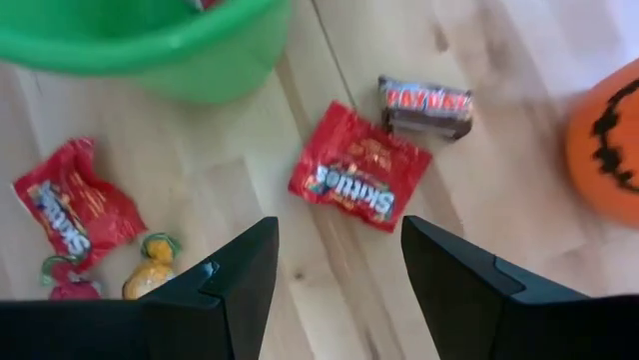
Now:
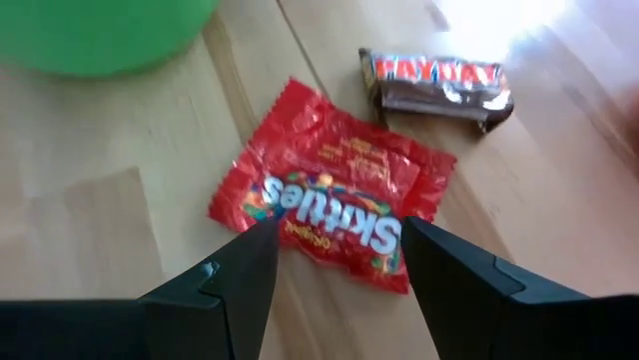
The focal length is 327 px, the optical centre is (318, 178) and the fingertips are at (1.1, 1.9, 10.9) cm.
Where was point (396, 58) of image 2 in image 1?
[402, 89]
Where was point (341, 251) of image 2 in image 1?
[359, 210]
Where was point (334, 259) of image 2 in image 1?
[355, 214]
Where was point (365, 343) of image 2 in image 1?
[369, 255]
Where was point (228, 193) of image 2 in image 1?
[297, 177]
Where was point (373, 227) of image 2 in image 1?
[378, 197]
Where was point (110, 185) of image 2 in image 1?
[229, 167]
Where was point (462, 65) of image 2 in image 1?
[445, 95]
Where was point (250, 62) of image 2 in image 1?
[305, 83]
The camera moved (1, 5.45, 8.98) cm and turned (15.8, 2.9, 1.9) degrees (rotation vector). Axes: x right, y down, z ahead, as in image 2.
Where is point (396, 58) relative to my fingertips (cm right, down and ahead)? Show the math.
In image 1: (402, 89)
Lens distortion: small
Without the rotation = (402, 89) rotated by (-15.8, -2.9, -1.9) degrees = (380, 179)
Disparity in y = 179 - 58 = 121 px
Pixels from centre = 179 - 178 = 1 px
Depth = (focal length * move down - pixels from centre * move ahead) / disparity = (327 * 5.45 - 1 * 8.98) / 121 = (1782.15 - 8.98) / 121 = 1773.17 / 121 = 14.7 cm
Right of the camera = (x - centre x) * depth / focal length = (396 - 318) * 14.7 / 327 = 3.5 cm
Down from the camera = (y - centre y) * depth / focal length = (58 - 178) * 14.7 / 327 = -5.4 cm
Offset = (right, down, depth) - fingertips = (3.5, -5.4, 14.7) - (1.1, 1.9, 10.9) = (2.4, -7.3, 3.8) cm
Would closing now pinch that exact spot? no
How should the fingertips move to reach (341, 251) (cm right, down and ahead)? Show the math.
In image 1: (359, 210)
Lens distortion: small
Without the rotation = (359, 210) rotated by (-15.8, -2.9, -1.9) degrees = (347, 304)
Disparity in y = 304 - 251 = 53 px
Pixels from centre = 304 - 178 = 126 px
Depth = (focal length * move down - pixels from centre * move ahead) / disparity = (327 * 5.45 - 126 * 8.98) / 53 = (1782.15 - 1131.48) / 53 = 650.67 / 53 = 12.3 cm
Right of the camera = (x - centre x) * depth / focal length = (341 - 318) * 12.3 / 327 = 0.9 cm
Down from the camera = (y - centre y) * depth / focal length = (251 - 178) * 12.3 / 327 = 2.7 cm
Offset = (right, down, depth) - fingertips = (0.9, 2.7, 12.3) - (1.1, 1.9, 10.9) = (-0.2, 0.8, 1.4) cm
Would closing now pinch that exact spot? maybe
